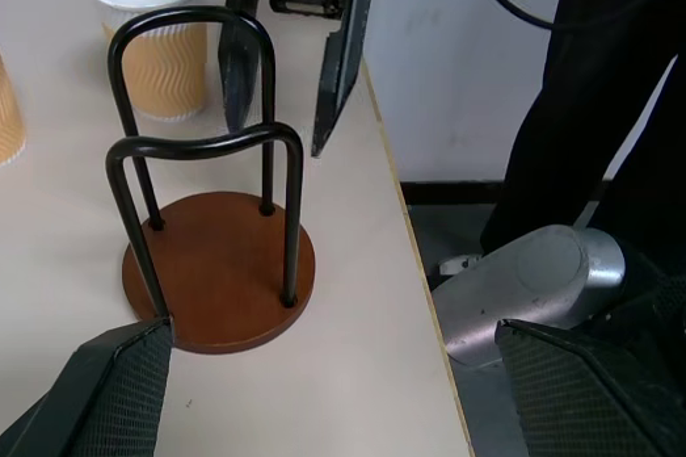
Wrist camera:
### What is the maximum extent of the holder in centimetres? Leave out the unit.
15

### Not the length, the width: how wide is the holder in centimetres? Leave out the unit.
7

### How far from the camera would you say the holder is in centimetres? Leave out the unit.
29

